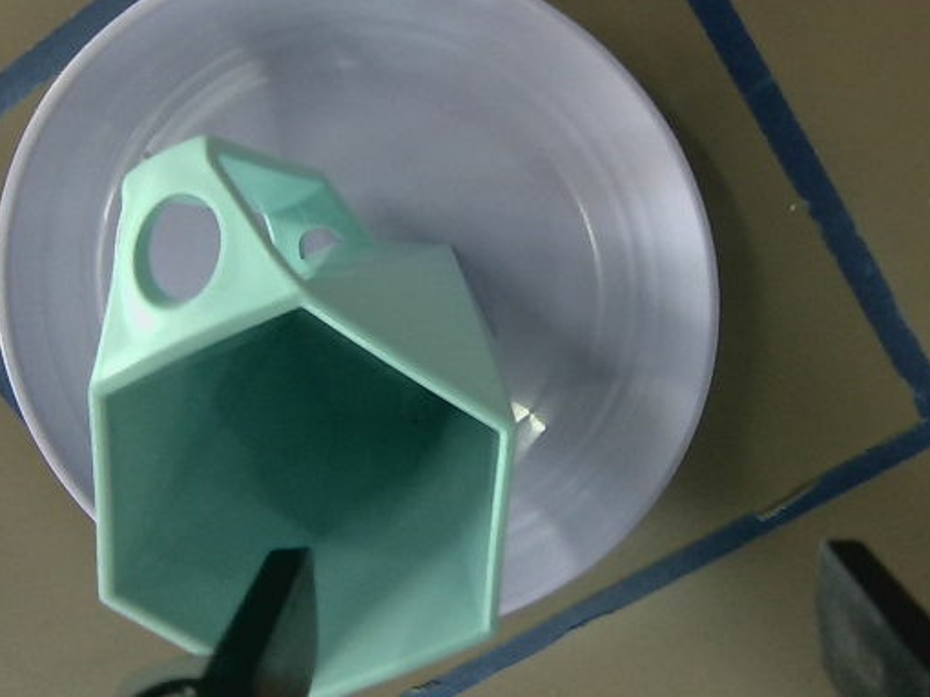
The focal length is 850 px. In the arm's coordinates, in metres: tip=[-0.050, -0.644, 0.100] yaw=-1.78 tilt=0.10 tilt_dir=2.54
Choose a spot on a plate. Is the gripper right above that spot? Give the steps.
Plate: pixel (464, 114)
Going straight down, the gripper lands at: (550, 385)
Error right in the image: about -0.023 m
Error up in the image: about 0.082 m
Image right, in the arm's axes = (cos(yaw), sin(yaw)) = (cos(-1.78), sin(-1.78)) = (-0.208, -0.978)
Image up, in the arm's axes = (-sin(yaw), cos(yaw)) = (0.978, -0.208)
Move = error right * image right + error up * image up = -0.023 * (-0.208, -0.978) + 0.082 * (0.978, -0.208) = (0.085, 0.005) m
New position = tip + move = (-0.050, -0.644) + (0.085, 0.005) = (0.035, -0.639) m
Distance to move = sqrt(0.085^2 + 0.005^2) = 0.085 m
Lined up (within 0.02 m)? 0.085 >= 0.02, so no
